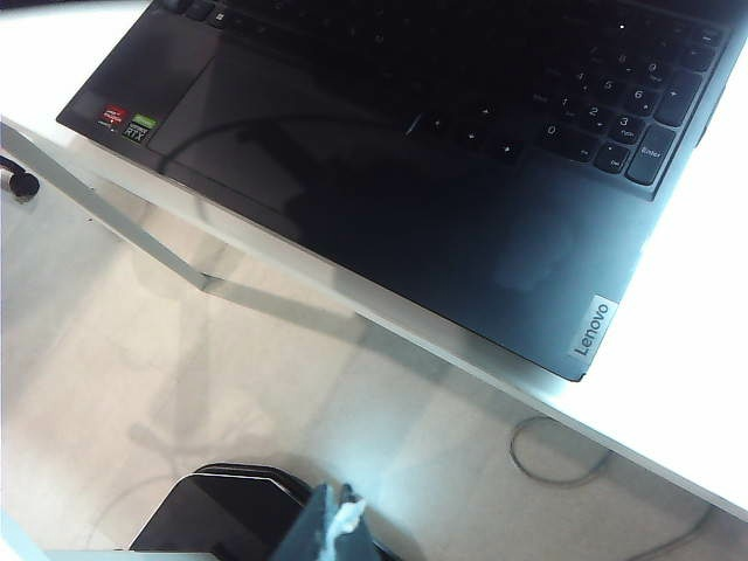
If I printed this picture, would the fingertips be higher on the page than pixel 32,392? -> no
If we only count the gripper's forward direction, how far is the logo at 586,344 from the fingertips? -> 127 mm
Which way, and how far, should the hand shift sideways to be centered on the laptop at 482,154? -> right 58 mm
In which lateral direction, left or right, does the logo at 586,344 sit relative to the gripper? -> right
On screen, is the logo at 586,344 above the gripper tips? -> yes
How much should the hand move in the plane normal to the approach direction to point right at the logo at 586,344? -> right 98 mm; down 67 mm
